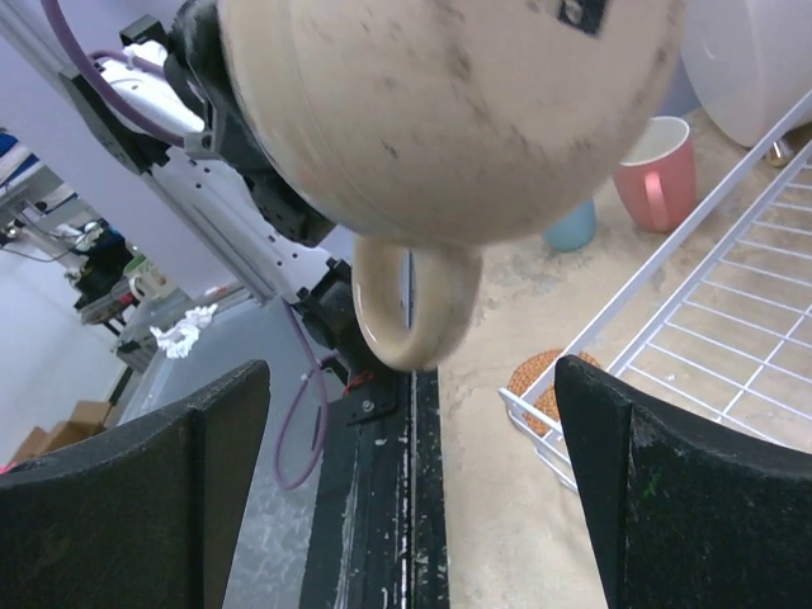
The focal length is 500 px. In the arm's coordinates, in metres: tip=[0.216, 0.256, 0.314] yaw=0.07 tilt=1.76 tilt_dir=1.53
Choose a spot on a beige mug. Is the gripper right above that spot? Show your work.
Beige mug: at (444, 127)
Going straight down, the gripper lands at: (410, 364)
Error right in the picture ~ 0.043 m
Error up in the picture ~ -0.020 m (measured in the arm's xy plane; from this camera angle, the point appears above the landing spot)
Picture right, in the arm's axes = (cos(yaw), sin(yaw)) = (cos(0.07), sin(0.07)) = (0.998, 0.070)
Picture up, in the arm's axes = (-sin(yaw), cos(yaw)) = (-0.070, 0.998)
Move = error right * picture right + error up * picture up = 0.043 * (0.998, 0.070) + (-0.020) * (-0.070, 0.998) = (0.044, -0.017) m
Target = tip + move = (0.216, 0.256) + (0.044, -0.017) = (0.260, 0.239) m
Length of the move = sqrt(0.044**2 + (-0.017)**2) = 0.047 m
Lined up (within 0.02 m)? 0.047 >= 0.02, so no
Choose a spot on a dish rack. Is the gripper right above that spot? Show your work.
Dish rack: at (723, 352)
Going straight down, the gripper lands at: (410, 364)
Error right in the picture ~ 0.146 m
Error up in the picture ~ 0.203 m
Picture right, in the arm's axes = (cos(yaw), sin(yaw)) = (cos(0.07), sin(0.07)) = (0.998, 0.070)
Picture up, in the arm's axes = (-sin(yaw), cos(yaw)) = (-0.070, 0.998)
Move = error right * picture right + error up * picture up = 0.146 * (0.998, 0.070) + 0.203 * (-0.070, 0.998) = (0.131, 0.213) m
Target = tip + move = (0.216, 0.256) + (0.131, 0.213) = (0.347, 0.469) m
Length of the move = sqrt(0.131**2 + 0.213**2) = 0.250 m
Lined up (within 0.02 m)? 0.250 >= 0.02, so no
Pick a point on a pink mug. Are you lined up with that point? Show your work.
Pink mug: at (655, 180)
Going straight down, the gripper lands at: (410, 364)
Error right in the picture ~ 0.162 m
Error up in the picture ~ 0.348 m
Picture right, in the arm's axes = (cos(yaw), sin(yaw)) = (cos(0.07), sin(0.07)) = (0.998, 0.070)
Picture up, in the arm's axes = (-sin(yaw), cos(yaw)) = (-0.070, 0.998)
Move = error right * picture right + error up * picture up = 0.162 * (0.998, 0.070) + 0.348 * (-0.070, 0.998) = (0.137, 0.359) m
Target = tip + move = (0.216, 0.256) + (0.137, 0.359) = (0.353, 0.615) m
Length of the move = sqrt(0.137**2 + 0.359**2) = 0.384 m
Lined up (within 0.02 m)? 0.384 >= 0.02, so no
